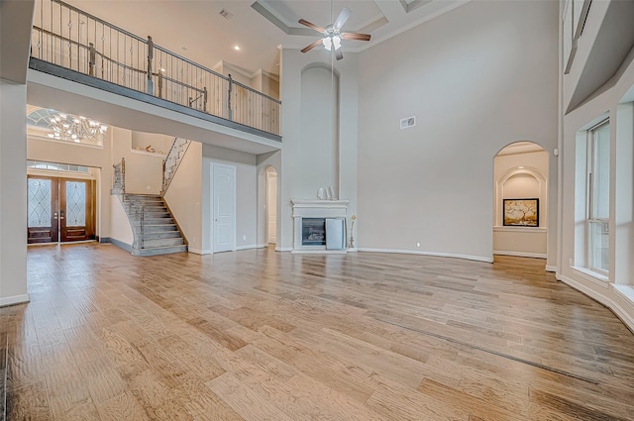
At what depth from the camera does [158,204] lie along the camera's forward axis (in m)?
8.35

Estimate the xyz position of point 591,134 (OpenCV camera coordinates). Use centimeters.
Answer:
(413, -115, 384)

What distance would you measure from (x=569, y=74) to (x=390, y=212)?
4.16 metres

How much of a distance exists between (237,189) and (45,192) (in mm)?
7142

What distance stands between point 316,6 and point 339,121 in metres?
2.86

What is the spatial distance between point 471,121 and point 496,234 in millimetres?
3299

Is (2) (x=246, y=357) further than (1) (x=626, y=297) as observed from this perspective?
No

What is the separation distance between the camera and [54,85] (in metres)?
3.64

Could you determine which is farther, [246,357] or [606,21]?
[606,21]

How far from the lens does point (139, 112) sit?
4.57m

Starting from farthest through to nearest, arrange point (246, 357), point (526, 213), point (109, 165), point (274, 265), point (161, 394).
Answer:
point (109, 165), point (526, 213), point (274, 265), point (246, 357), point (161, 394)

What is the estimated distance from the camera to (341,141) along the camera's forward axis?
7.54 m

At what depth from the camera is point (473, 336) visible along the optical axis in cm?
228

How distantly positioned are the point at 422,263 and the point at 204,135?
5.72m

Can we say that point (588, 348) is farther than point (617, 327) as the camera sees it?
No

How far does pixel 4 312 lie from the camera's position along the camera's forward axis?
9.09 ft

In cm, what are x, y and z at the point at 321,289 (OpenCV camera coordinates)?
(6, 113, 364)

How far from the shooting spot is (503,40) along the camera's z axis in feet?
17.9

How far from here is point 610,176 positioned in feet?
10.2

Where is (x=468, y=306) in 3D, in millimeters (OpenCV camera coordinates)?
(1772, 1127, 2998)

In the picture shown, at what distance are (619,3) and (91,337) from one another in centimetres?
540

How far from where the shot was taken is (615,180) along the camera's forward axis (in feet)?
9.82

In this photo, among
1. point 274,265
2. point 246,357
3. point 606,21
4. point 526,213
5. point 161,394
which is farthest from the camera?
point 526,213
